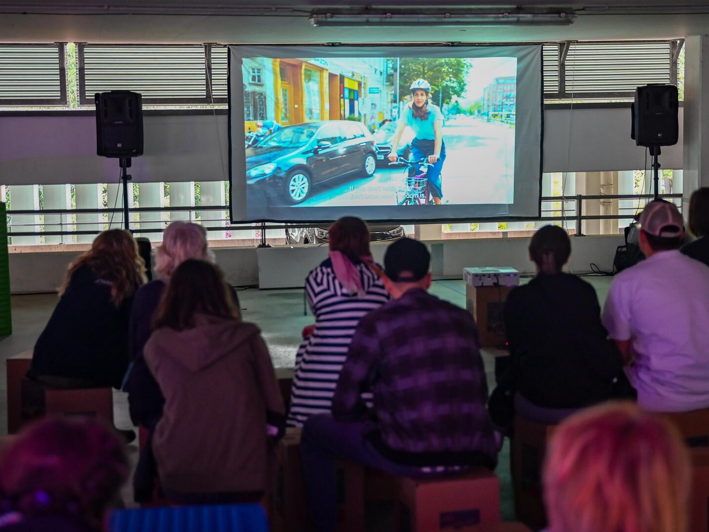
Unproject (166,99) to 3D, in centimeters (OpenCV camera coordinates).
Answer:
(-189, -168, 937)

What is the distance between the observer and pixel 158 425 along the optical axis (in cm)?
263

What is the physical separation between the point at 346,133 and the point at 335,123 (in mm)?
140

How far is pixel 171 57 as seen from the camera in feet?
30.7

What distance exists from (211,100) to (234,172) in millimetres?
1111

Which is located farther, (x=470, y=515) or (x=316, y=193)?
(x=316, y=193)

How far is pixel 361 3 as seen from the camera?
6.74 m

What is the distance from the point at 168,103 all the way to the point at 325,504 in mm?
7031

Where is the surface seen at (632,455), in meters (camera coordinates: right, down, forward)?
(0.34, 0.23, 1.11)

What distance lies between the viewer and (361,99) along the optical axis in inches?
342

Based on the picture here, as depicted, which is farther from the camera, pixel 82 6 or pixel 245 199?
pixel 245 199

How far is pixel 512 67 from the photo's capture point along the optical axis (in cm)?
874

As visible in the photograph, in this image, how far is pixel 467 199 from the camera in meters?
8.87

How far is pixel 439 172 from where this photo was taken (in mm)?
8818

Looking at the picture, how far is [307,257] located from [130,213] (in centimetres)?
229

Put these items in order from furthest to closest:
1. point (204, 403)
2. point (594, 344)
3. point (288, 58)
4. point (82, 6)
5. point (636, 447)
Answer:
point (288, 58) → point (82, 6) → point (594, 344) → point (204, 403) → point (636, 447)

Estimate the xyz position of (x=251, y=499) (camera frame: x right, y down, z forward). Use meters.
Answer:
(-0.29, 0.65, 2.60)

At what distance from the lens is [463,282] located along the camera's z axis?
9.56 m

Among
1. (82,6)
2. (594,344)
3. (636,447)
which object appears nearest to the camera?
(636,447)

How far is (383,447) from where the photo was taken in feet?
8.82

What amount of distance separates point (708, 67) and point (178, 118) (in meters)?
5.14

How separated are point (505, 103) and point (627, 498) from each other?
8.01 metres
